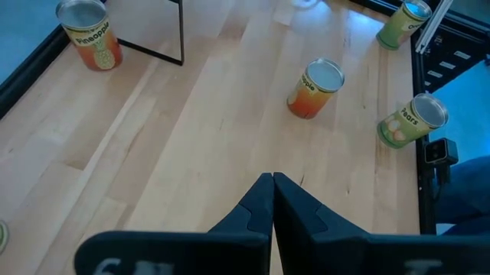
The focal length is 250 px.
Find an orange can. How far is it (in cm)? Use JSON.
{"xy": [322, 79], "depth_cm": 41.0}
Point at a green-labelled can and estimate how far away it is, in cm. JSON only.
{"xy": [423, 117], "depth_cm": 42.0}
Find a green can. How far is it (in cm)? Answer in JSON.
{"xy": [412, 14], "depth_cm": 54.7}
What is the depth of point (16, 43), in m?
0.447
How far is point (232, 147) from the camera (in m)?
0.433
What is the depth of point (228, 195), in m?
0.397
